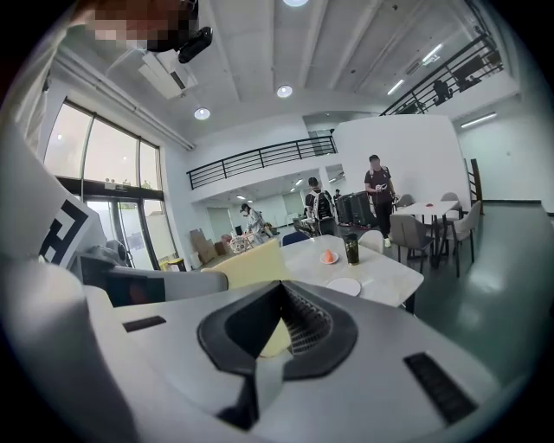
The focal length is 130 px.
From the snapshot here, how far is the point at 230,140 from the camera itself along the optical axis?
14.391 ft

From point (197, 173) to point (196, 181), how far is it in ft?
0.993

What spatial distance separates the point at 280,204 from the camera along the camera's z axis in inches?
263.11

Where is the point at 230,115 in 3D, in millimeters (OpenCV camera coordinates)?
(-1899, -3994, 4118)

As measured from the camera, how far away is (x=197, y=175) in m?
4.446

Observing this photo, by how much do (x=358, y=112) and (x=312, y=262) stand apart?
6.914m

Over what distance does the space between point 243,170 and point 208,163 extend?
4.818 ft

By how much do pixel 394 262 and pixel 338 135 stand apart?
185.59 inches

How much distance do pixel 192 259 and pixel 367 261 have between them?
4590mm

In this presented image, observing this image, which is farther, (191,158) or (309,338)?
(191,158)

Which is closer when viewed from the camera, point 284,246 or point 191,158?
point 284,246

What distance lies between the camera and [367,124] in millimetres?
2548

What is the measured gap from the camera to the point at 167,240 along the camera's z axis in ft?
10.819

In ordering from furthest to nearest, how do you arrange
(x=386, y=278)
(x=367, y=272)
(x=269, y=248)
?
1. (x=367, y=272)
2. (x=386, y=278)
3. (x=269, y=248)

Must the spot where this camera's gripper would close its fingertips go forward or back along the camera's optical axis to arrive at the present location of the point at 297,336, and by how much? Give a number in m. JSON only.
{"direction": "back", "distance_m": 0.029}

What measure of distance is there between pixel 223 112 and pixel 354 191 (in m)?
5.645

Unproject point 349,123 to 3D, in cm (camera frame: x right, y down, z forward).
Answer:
(206.6, -285.1, 312.9)

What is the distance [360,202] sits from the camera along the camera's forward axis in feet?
10.017

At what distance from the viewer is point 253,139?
4.414m

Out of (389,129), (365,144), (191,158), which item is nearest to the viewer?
(389,129)

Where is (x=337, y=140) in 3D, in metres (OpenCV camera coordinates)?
(1.992, -2.726, 3.962)

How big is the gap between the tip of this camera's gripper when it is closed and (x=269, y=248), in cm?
6.3

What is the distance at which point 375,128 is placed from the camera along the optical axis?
7.831ft

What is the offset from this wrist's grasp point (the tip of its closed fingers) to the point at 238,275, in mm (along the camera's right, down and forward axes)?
(-38, 8, 25)

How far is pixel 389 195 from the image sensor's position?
2306 mm

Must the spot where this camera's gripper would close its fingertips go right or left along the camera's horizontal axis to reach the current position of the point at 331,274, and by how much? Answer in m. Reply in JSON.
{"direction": "right", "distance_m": 0.293}

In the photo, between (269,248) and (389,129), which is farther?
(389,129)
